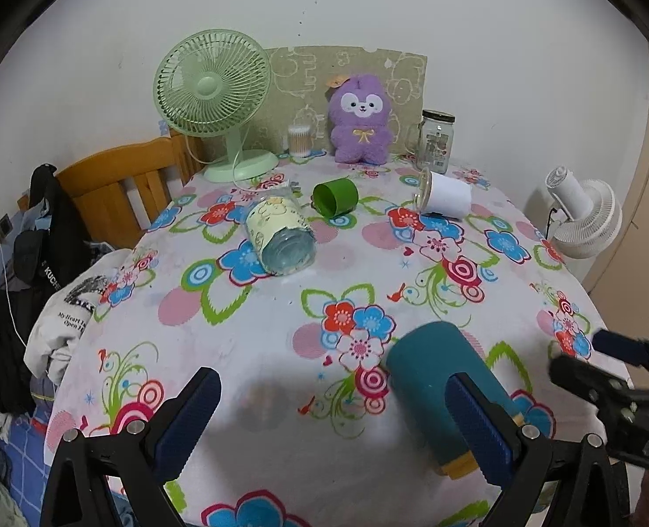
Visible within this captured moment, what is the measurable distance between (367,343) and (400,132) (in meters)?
0.590

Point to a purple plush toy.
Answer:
(360, 118)

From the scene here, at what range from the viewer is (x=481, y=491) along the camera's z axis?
0.117 metres

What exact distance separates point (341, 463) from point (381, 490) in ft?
0.118

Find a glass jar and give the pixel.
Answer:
(436, 140)

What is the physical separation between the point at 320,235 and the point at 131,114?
0.676m

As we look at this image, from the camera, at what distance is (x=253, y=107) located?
0.430m

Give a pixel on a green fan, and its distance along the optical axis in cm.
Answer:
(214, 100), 37.9 cm

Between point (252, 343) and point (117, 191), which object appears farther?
point (117, 191)

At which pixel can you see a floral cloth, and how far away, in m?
(285, 329), 0.243 m

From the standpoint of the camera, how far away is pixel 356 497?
5.07 inches

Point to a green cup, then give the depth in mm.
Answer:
(335,198), 361 mm

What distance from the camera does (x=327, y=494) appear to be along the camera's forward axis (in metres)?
0.131

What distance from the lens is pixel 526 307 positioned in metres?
0.253

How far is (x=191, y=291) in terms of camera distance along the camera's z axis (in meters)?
0.284

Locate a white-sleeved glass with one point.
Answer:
(443, 194)

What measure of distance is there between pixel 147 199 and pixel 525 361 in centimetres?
91.2

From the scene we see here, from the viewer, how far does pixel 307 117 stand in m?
0.599

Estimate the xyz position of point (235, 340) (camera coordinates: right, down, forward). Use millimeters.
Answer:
(-84, 70, 234)

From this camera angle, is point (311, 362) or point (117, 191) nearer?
point (311, 362)

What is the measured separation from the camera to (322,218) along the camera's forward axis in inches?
15.44

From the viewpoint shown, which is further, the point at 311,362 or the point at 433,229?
the point at 433,229

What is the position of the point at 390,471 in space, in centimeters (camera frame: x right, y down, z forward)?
(4.6, 14.3, 14.2)
